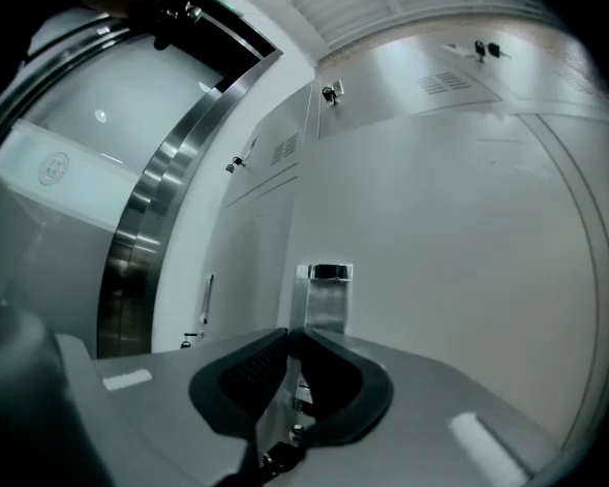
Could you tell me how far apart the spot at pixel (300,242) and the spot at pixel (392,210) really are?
3.8 in.

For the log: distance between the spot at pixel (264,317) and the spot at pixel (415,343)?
6.0 in.

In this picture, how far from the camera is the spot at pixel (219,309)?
9.5 in.

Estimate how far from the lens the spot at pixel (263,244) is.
8.4 in.

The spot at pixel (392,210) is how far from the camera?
4.8 in.

